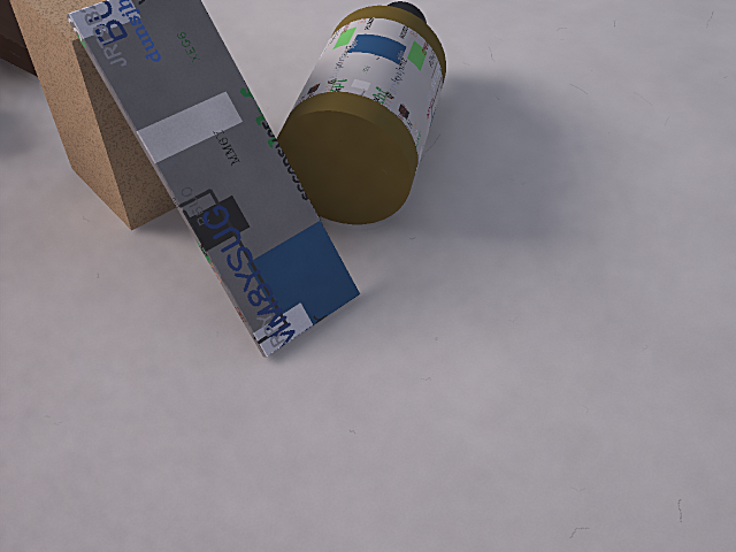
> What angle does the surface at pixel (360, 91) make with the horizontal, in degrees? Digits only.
7
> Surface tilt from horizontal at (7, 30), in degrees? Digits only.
41
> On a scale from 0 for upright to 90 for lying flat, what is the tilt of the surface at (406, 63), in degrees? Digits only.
56
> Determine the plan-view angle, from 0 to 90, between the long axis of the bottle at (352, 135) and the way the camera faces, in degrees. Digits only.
13
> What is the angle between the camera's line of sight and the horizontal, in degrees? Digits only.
48
